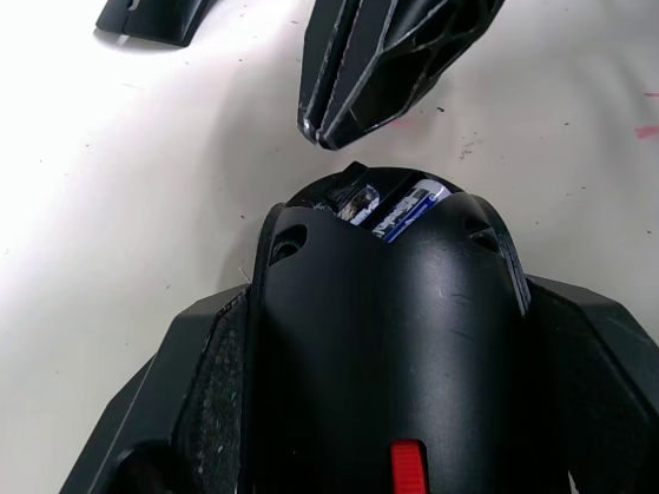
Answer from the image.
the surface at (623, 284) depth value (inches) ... 4.5
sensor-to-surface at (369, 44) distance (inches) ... 3.4
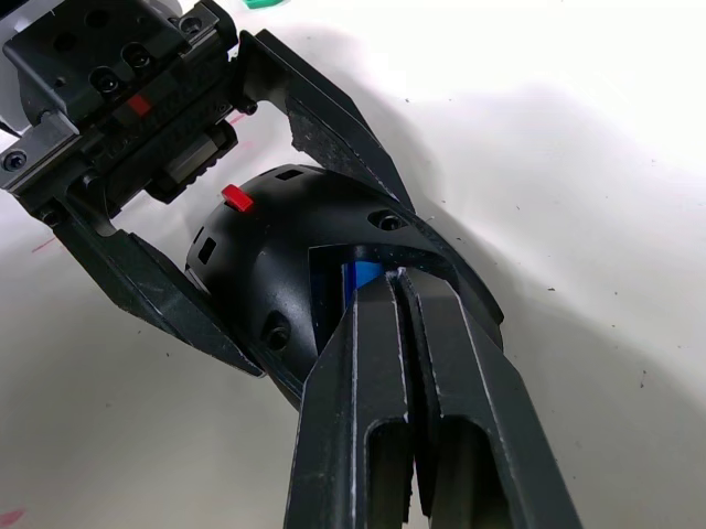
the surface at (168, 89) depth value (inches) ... 4.8
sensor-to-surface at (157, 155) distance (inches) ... 5.3
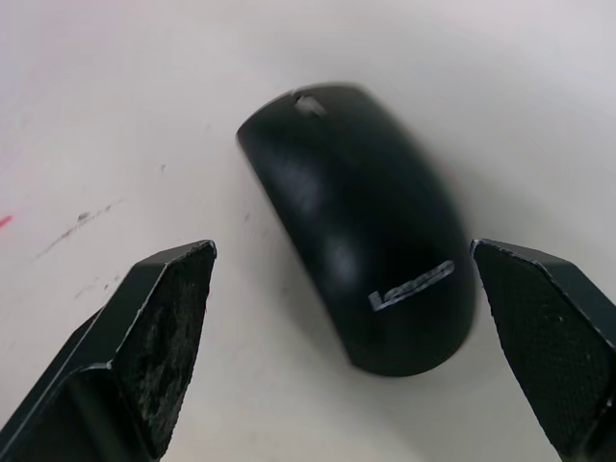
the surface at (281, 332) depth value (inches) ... 4.8
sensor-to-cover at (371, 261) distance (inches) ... 4.3
